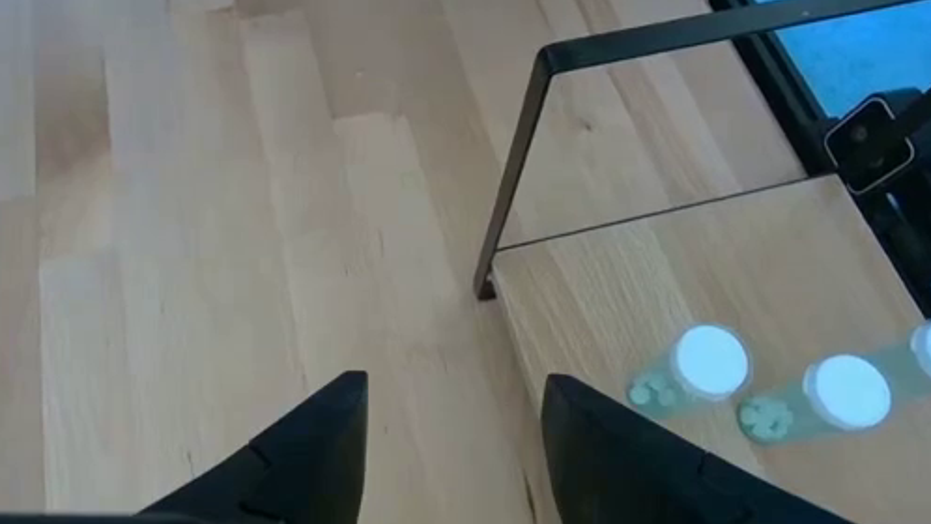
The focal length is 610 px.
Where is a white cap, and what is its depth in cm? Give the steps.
Position in the image: (844, 384)
Opposite edges: (835, 356), (859, 429)
Size in the image = sqrt((859 - 835)^2 + (429 - 356)^2) = 77 px
Physical size ≈ 2.7 cm
Depth = focal length * physical size / size in the image = 610 * 2.7 / 77 = 21.4 cm
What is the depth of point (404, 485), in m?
0.309
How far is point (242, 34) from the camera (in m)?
0.418
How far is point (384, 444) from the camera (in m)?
0.316
